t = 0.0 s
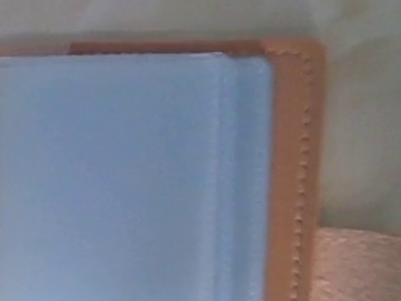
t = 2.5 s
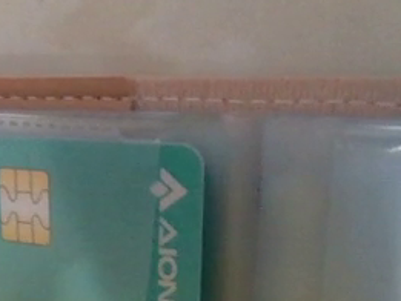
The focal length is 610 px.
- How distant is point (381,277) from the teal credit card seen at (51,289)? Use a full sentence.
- In the real scene, the teal credit card seen at (51,289) and point (381,277) are separated by 4.5 centimeters, point to point.
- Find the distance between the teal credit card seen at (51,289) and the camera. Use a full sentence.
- The distance from the camera to the teal credit card seen at (51,289) is 8.6 centimeters.
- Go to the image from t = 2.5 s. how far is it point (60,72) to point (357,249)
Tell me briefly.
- From point (60,72) to point (357,249) it is 4.9 centimeters.
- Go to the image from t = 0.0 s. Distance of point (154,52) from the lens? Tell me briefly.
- The depth of point (154,52) is 14.6 centimeters.
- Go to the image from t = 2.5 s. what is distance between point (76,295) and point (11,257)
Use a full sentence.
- Point (11,257) lies at a distance from point (76,295) of about 1.2 centimeters.
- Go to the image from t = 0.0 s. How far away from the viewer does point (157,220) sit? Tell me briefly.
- The picture puts point (157,220) at a depth of 13.8 centimeters.
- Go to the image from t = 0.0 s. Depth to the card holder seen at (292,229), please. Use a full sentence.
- The camera sees the card holder seen at (292,229) at a depth of 13.9 centimeters.
